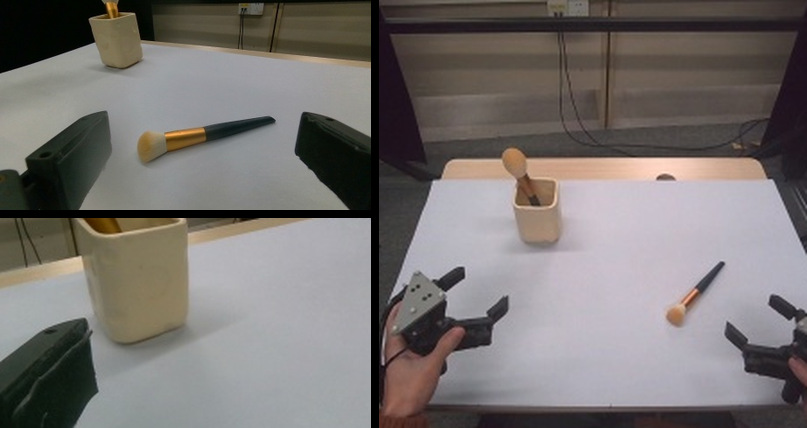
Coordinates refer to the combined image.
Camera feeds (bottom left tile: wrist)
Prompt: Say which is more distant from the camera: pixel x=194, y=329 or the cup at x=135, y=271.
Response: Pixel x=194, y=329

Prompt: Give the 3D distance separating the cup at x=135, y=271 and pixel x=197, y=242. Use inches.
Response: 12.7 inches

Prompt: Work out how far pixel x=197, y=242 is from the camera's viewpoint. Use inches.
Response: 22.5 inches

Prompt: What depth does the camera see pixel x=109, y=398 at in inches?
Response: 10.4 inches

